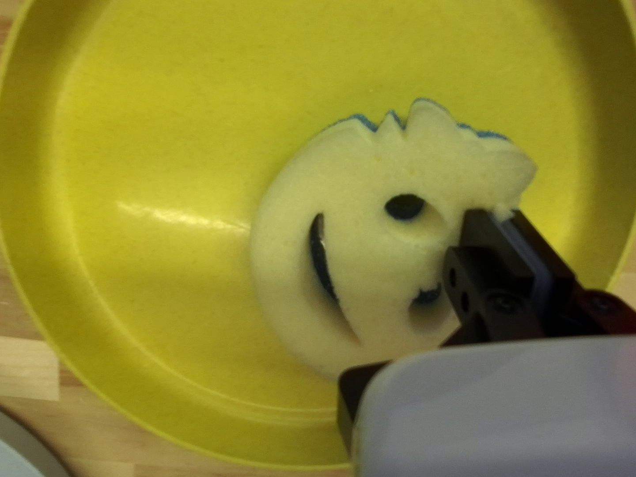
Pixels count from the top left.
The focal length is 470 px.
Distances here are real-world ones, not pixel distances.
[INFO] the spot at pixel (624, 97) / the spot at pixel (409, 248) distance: 10.4 centimeters.
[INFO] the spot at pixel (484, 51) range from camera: 18.5 centimeters.
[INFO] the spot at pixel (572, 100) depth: 19.2 centimeters.
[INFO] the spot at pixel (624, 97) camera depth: 18.2 centimeters.
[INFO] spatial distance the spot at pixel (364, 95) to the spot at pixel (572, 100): 8.4 centimeters.
